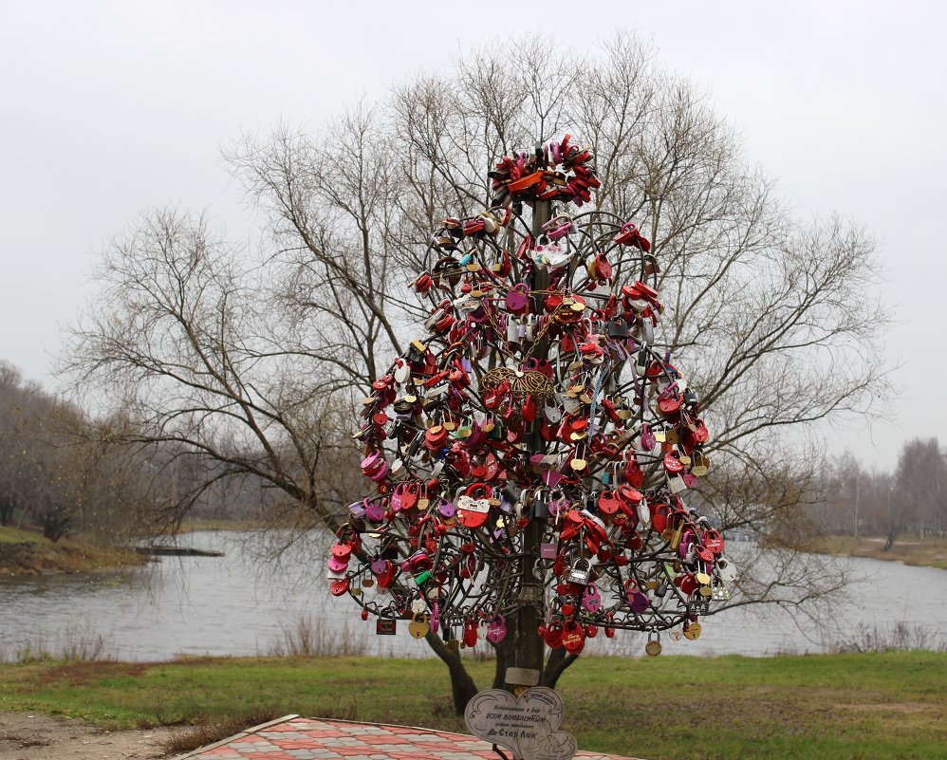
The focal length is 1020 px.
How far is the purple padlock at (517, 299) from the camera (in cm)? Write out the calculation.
Endpoints: (519, 282), (519, 315)
Real span ~ 17.8 cm
Span in the image = 315 - 282 = 33 px
Distance from the camera = focal length * real span / span in the image = 1020 * 17.8 / 33 = 550.2 cm
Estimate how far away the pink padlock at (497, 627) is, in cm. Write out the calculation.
Endpoints: (497, 615), (497, 644)
Real span ~ 15.3 cm
Span in the image = 644 - 615 = 29 px
Distance from the camera = focal length * real span / span in the image = 1020 * 15.3 / 29 = 538.1 cm
